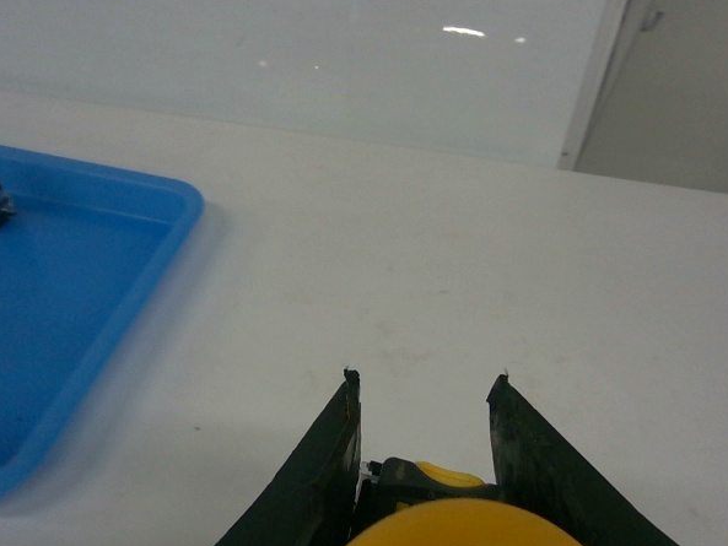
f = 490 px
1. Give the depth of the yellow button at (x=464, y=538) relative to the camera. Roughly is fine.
6 cm
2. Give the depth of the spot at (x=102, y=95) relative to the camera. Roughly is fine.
55 cm
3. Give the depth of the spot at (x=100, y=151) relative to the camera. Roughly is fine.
47 cm
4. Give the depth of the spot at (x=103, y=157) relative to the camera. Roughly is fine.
46 cm
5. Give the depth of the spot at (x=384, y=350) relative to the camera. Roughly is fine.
34 cm
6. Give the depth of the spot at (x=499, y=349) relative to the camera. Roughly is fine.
35 cm
